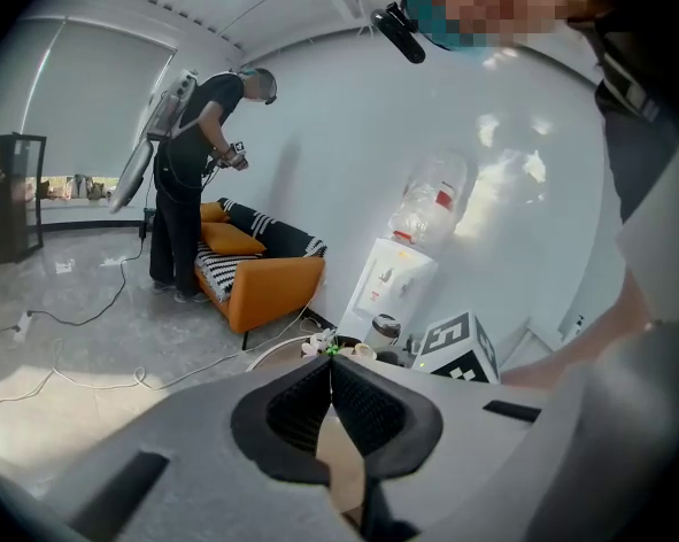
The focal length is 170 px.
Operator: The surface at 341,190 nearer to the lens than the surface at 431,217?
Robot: nope
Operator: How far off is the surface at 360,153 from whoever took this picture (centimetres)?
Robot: around 106.8 centimetres
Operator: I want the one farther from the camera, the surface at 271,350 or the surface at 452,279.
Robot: the surface at 452,279
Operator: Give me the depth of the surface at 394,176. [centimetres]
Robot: around 99.9 centimetres
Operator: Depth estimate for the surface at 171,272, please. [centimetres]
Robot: around 95.5 centimetres
